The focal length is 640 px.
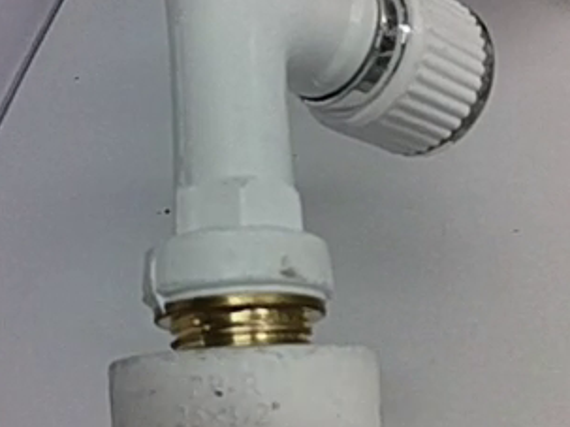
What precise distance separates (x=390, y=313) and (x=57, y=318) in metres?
0.304

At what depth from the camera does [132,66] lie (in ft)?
2.226

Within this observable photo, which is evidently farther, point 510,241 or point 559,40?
point 559,40

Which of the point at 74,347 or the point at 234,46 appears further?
the point at 74,347

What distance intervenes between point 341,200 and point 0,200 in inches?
15.79

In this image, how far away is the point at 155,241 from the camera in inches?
21.64

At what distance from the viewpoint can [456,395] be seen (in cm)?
39.2

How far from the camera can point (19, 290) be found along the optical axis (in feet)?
1.942

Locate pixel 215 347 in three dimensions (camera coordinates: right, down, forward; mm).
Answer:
(-9, 17, 80)

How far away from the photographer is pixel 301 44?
4.15 inches

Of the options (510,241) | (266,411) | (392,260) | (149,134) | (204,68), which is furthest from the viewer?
(149,134)

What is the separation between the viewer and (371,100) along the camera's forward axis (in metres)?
0.119

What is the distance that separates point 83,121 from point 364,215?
35.2 cm

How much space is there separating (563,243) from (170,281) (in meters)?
0.385

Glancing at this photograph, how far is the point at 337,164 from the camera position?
51.1 cm

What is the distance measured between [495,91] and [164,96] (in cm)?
32.7

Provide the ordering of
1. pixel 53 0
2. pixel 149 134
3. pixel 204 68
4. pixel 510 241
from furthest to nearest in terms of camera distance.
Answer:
pixel 53 0 > pixel 149 134 > pixel 510 241 > pixel 204 68

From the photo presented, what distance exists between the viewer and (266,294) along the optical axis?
0.081 meters

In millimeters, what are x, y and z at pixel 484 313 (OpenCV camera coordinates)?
(132, 67, 410)

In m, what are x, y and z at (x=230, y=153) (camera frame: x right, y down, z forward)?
(-0.008, -0.008, 0.090)

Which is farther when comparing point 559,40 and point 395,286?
point 559,40

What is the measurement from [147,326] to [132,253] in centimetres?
7.5

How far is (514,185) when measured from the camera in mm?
442
